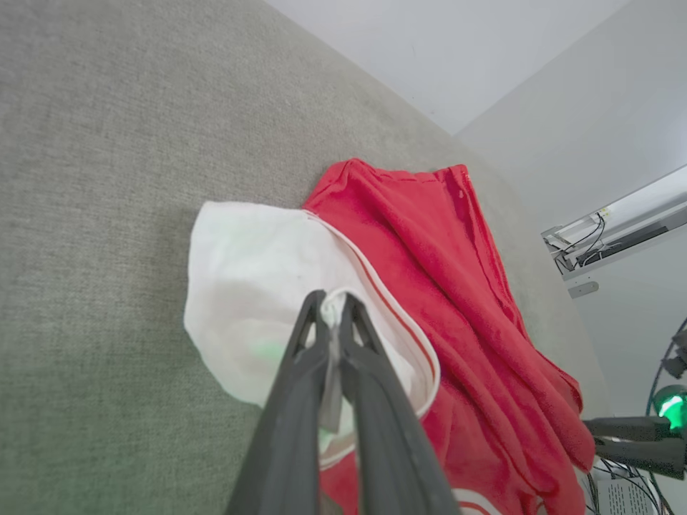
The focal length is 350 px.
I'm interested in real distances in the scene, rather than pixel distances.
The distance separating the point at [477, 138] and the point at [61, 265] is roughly 0.96 meters.
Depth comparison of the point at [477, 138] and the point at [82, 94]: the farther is the point at [477, 138].
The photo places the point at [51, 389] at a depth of 0.11 meters.
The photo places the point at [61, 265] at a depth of 0.12 meters.
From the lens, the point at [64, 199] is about 0.13 meters away.
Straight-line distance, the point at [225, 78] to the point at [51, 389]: 0.19 meters.
